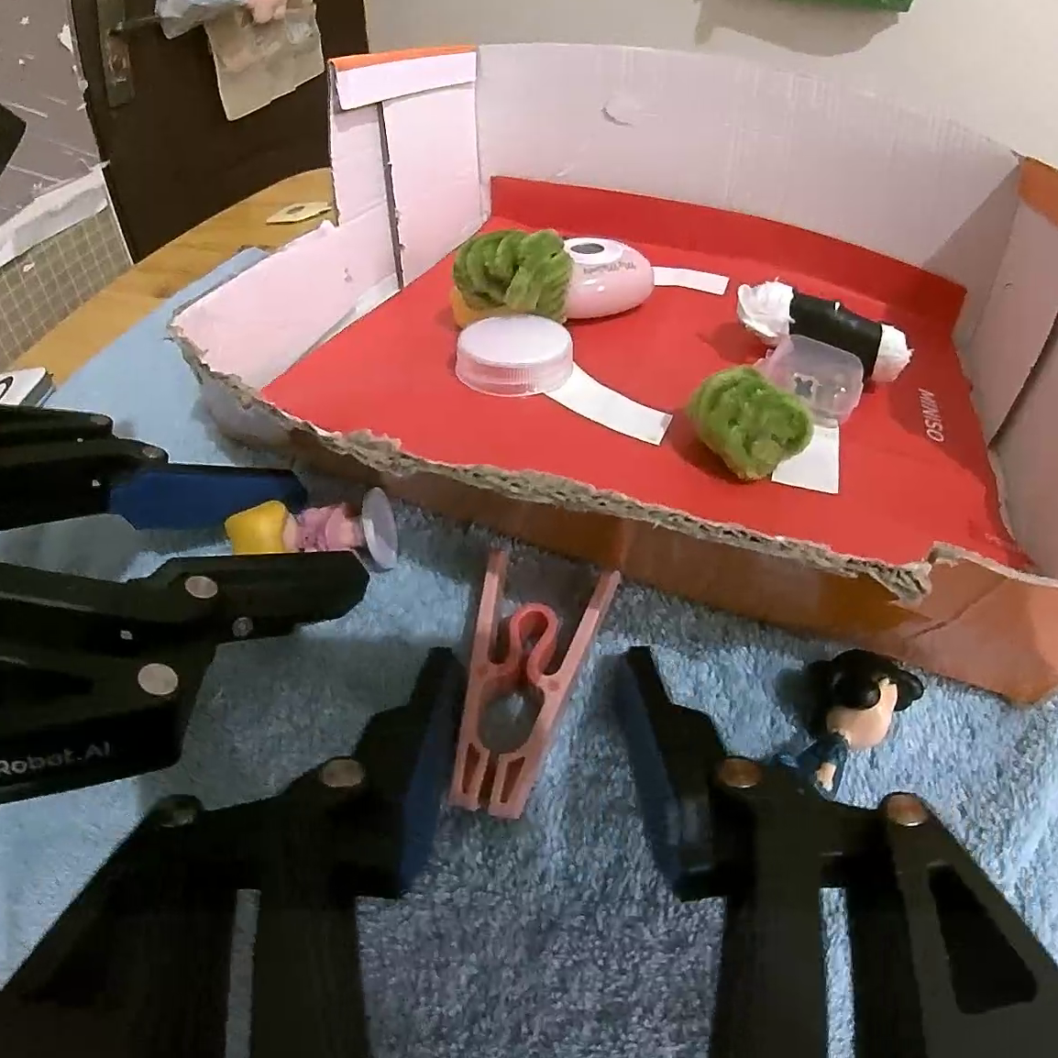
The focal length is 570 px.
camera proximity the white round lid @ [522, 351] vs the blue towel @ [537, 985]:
The blue towel
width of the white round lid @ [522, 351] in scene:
4 cm
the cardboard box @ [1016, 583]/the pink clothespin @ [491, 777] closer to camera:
The cardboard box
